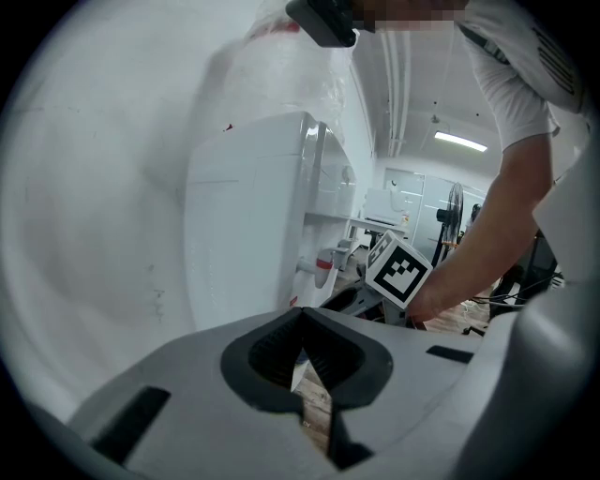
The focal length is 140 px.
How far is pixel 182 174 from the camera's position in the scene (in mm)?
217

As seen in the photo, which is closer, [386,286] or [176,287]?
[386,286]

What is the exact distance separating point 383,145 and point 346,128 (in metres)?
2.741

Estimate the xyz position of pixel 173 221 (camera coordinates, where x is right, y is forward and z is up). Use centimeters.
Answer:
(-25.8, 23.1, 3.8)

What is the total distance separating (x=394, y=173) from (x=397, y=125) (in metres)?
1.296

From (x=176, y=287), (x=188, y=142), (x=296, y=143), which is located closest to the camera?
(x=296, y=143)

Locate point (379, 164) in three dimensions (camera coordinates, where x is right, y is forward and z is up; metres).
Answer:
(1.959, 3.029, 1.893)

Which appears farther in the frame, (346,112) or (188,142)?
(346,112)

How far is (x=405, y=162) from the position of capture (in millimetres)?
2732

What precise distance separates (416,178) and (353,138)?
2.642 meters

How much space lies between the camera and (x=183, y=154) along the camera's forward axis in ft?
0.671

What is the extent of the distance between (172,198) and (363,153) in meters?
2.178

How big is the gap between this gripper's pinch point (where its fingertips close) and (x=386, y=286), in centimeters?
10.9

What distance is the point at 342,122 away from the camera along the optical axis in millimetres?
946

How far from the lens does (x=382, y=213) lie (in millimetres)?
1010

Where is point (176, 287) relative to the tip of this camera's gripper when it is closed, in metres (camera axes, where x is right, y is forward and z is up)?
(-0.291, 0.145, -0.055)

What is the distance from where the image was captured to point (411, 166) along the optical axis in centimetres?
268.5

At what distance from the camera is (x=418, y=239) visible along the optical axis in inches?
110.53

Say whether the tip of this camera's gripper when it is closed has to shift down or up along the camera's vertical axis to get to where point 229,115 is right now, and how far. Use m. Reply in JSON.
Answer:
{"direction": "up", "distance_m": 0.328}

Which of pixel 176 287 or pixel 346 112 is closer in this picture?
pixel 176 287

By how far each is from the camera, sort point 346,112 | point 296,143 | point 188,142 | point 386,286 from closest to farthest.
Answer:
point 296,143 < point 386,286 < point 188,142 < point 346,112

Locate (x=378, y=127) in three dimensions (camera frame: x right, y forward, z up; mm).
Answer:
(1648, 2313, 2410)

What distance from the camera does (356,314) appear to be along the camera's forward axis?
0.571 feet

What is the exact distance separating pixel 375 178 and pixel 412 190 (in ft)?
3.067

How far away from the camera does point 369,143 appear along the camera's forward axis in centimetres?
201.2

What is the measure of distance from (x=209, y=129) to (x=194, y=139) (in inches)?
1.48

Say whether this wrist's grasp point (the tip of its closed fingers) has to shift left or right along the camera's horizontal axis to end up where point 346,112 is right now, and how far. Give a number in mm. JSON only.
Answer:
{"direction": "right", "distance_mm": 388}
